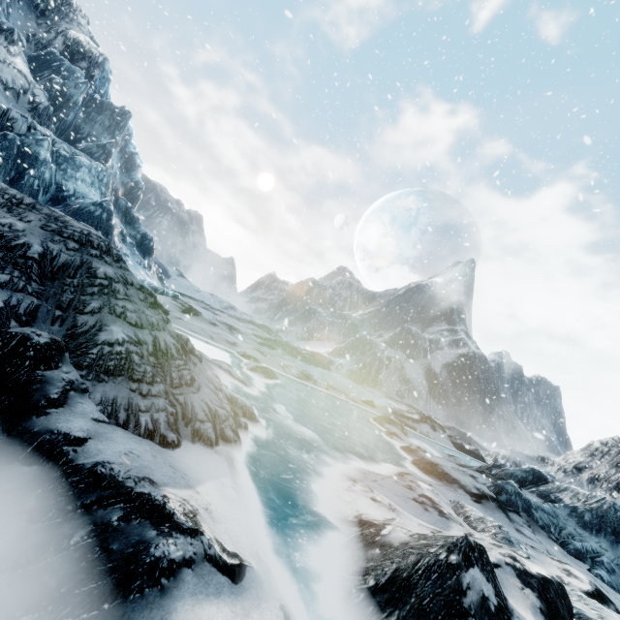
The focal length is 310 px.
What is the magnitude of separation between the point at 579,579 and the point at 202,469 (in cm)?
414

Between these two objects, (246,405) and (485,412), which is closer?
(246,405)

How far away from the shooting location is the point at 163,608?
1.28 meters

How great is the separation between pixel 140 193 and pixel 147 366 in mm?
36933

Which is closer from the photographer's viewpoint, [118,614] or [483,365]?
[118,614]

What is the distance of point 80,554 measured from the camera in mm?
1392

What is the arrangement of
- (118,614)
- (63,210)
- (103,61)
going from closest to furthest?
1. (118,614)
2. (63,210)
3. (103,61)

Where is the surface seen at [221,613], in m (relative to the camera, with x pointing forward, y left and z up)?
(1.37, 0.39, -1.34)

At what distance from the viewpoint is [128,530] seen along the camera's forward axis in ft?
4.99

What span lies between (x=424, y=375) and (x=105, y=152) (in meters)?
40.9

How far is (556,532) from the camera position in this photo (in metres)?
5.29

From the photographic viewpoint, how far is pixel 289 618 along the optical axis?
1.63 m

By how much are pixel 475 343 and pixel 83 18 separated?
208ft

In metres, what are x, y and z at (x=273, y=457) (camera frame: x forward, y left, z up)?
(4.05, 0.47, -1.93)

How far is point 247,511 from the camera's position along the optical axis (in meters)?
2.41

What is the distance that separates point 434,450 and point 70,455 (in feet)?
34.8

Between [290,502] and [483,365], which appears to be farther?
[483,365]

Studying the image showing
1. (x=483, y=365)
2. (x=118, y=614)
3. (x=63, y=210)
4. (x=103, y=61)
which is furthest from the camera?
(x=483, y=365)

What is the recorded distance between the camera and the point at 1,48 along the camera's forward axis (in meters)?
22.2

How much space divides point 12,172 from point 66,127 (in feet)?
61.6

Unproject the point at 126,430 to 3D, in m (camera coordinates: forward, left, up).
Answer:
(2.36, 1.40, -0.92)

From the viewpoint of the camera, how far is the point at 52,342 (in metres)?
2.48

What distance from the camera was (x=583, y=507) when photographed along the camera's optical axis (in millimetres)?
5762
